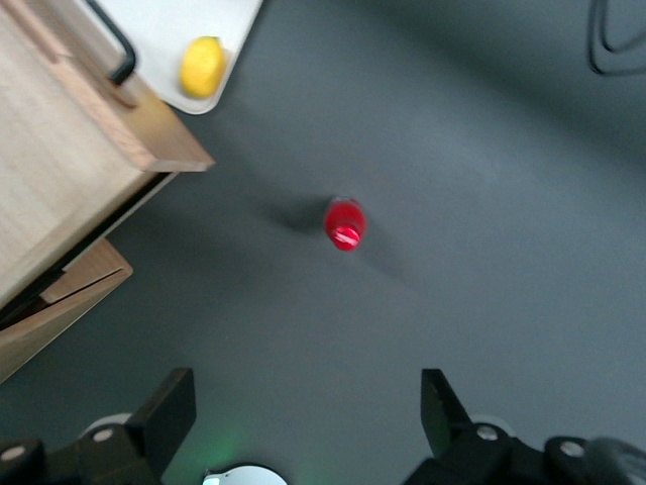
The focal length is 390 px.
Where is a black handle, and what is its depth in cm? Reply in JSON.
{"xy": [119, 75], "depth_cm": 29.2}
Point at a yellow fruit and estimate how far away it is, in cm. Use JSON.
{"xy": [203, 61], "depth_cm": 50.4}
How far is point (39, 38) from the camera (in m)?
0.252
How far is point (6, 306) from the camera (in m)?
0.350
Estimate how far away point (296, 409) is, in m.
0.679
